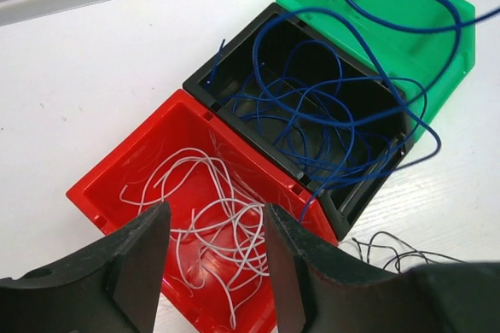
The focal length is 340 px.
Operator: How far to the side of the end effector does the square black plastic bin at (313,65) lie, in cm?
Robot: 8.5 cm right
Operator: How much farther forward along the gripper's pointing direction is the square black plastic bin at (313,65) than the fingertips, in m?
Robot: 0.191 m
